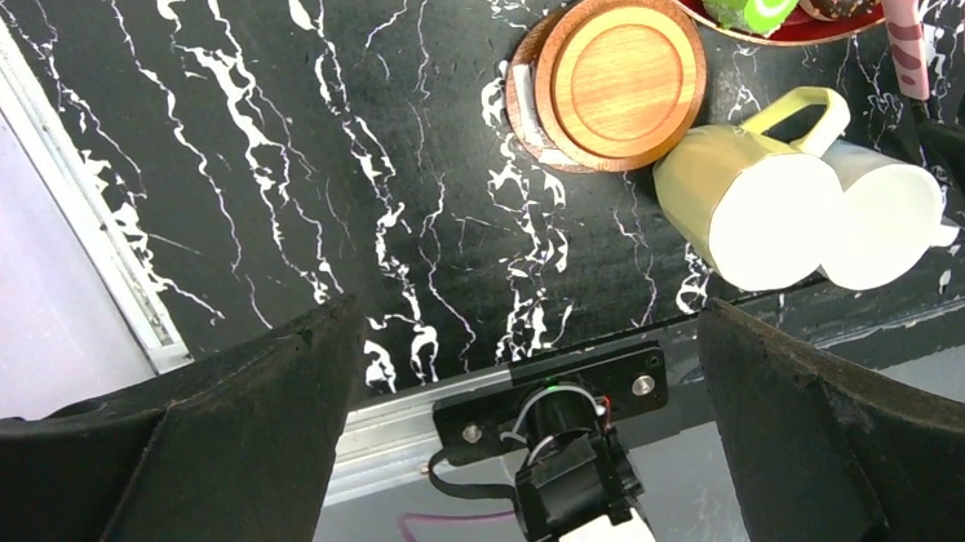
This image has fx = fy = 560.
Operator: Taking the pale yellow mug @ (x=751, y=199) as the starting point, is the brown round coaster @ (x=622, y=67) up or down in the frame?
Robot: up
Operator: In the picture, would the white mug @ (x=895, y=226) be moved right or left to get to the brown round coaster @ (x=622, y=67)?
Robot: left
Operator: In the direction the gripper is pointing, would moving 300 mm take the fingertips beyond the white mug @ (x=895, y=226)? True or false?
Robot: True.
Operator: Seen in this image, does the pale yellow mug @ (x=751, y=199) lie left or right of the gripper?
Robot: right
Operator: Which direction on screen, down or up, brings the white mug @ (x=895, y=226) to the brown round coaster @ (x=622, y=67)?
Robot: up
Operator: After a forward step of 100 mm, would the gripper's fingertips sit beyond the pale yellow mug @ (x=751, y=199)? True or false?
Robot: False.
